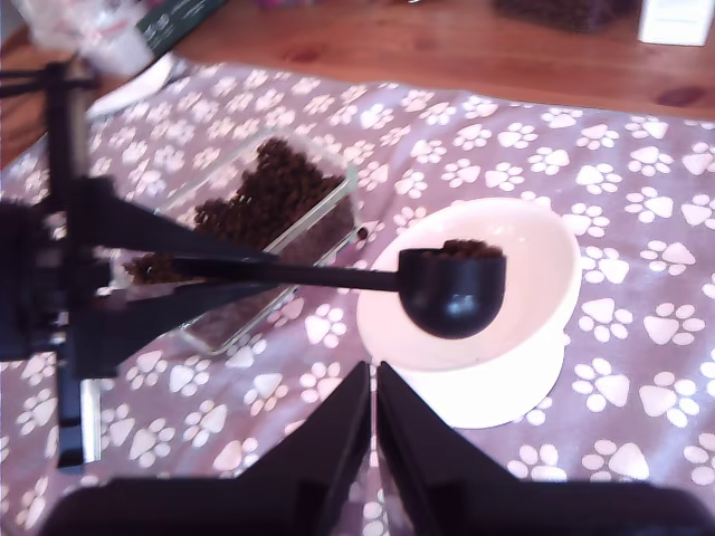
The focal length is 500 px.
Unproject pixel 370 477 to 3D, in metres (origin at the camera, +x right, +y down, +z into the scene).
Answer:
(0.003, 0.123, 0.301)

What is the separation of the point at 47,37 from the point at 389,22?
0.483 metres

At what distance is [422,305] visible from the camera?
0.205 meters

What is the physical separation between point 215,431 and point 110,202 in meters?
0.193

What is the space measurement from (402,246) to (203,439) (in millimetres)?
184

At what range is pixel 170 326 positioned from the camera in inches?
8.68

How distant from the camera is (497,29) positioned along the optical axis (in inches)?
22.12

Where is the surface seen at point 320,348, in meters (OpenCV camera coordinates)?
(-0.032, 0.056, 0.360)

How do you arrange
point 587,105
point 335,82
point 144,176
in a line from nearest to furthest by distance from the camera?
point 587,105, point 144,176, point 335,82

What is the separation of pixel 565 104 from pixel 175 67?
1.569 ft

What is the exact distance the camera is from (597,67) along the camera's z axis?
48.4cm

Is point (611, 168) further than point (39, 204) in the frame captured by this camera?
Yes

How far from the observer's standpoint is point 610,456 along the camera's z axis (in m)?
0.278

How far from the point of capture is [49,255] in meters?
0.192

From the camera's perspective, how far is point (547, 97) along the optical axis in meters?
0.473

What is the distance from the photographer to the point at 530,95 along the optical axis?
0.482 metres

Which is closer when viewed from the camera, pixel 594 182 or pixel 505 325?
pixel 505 325

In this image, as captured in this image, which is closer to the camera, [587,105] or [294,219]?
[294,219]

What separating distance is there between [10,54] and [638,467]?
3.268 feet

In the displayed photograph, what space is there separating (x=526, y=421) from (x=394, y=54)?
44.2cm

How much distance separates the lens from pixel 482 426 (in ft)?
0.987

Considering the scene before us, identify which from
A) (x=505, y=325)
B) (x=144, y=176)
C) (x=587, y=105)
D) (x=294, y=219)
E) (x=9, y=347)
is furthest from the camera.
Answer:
(x=144, y=176)

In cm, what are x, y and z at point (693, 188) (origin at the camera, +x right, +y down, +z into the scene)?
(24.0, -6.0, 37.2)
